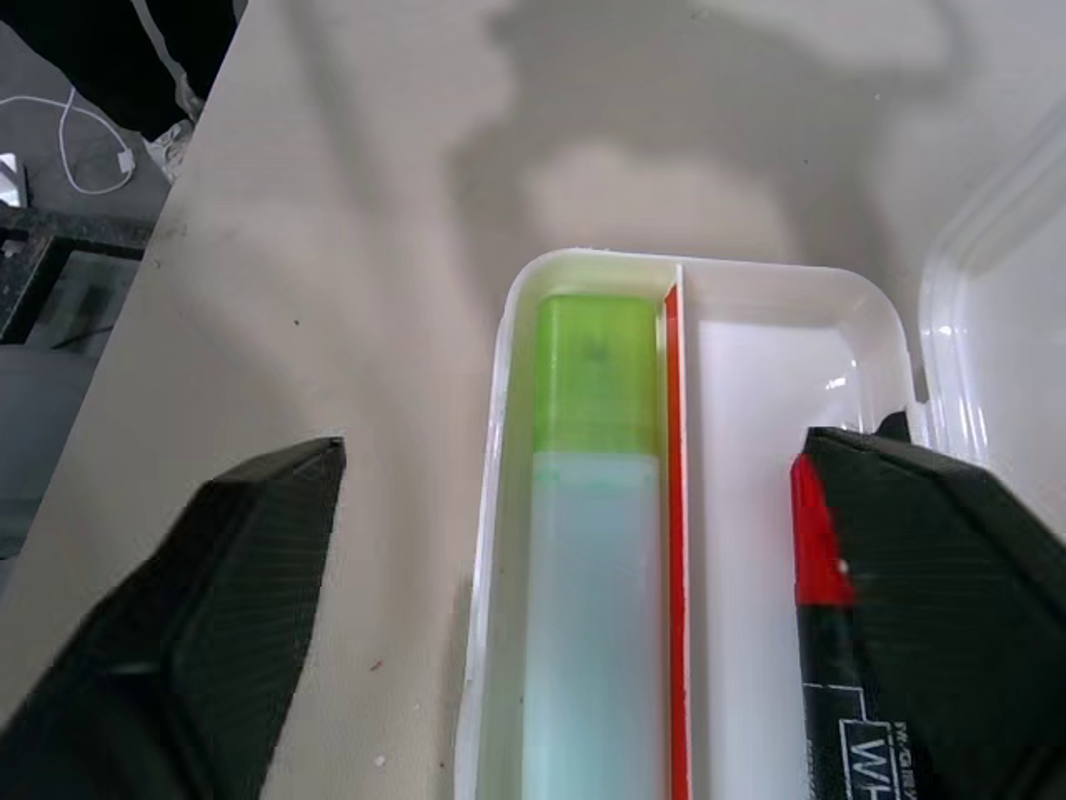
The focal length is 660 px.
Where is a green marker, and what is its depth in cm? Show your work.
Pixel: (593, 709)
Opposite edges: (530, 547), (660, 547)
Span in the image = 660 - 530 = 130 px
True span ≈ 3.1 cm
Distance from the camera = focal length · true span / span in the image = 660 · 3.1 / 130 = 15.7 cm
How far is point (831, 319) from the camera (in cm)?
17.6
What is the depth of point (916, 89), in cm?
21.6
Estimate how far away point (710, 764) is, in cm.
14.3
